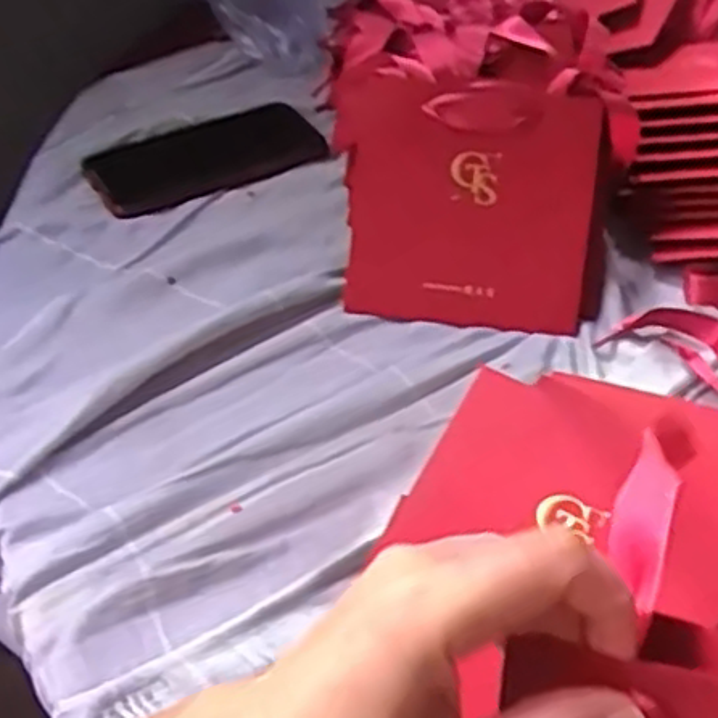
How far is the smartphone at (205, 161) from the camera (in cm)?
67.8
